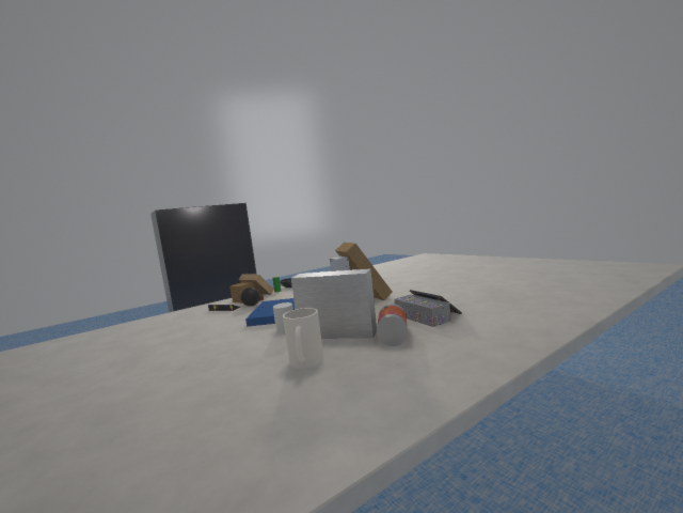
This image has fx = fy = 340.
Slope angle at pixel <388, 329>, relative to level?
Approximately 90°
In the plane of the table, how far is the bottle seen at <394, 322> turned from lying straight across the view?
Approximately 81°
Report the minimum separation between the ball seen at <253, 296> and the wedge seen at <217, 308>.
Approximately 1.7 centimeters
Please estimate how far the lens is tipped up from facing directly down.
Approximately 83°
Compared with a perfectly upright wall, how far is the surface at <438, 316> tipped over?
Approximately 1°
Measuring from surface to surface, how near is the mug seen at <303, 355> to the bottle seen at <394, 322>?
Approximately 11.6 centimeters
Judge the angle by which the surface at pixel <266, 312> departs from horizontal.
Approximately 1°
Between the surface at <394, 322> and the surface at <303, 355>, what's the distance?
Approximately 19.5 centimeters
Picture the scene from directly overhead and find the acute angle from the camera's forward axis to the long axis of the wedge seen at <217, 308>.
Approximately 68°
